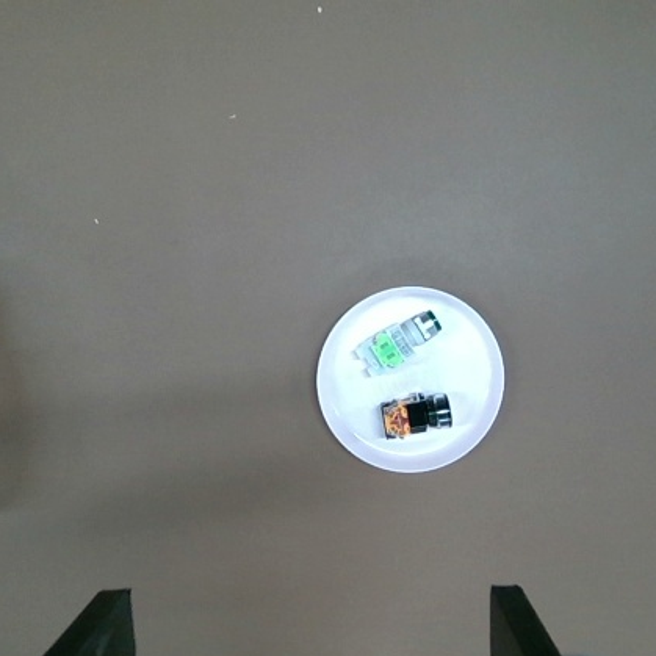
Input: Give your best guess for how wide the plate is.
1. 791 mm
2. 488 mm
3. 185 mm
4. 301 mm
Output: 3
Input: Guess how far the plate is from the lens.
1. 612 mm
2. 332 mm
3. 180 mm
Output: 1
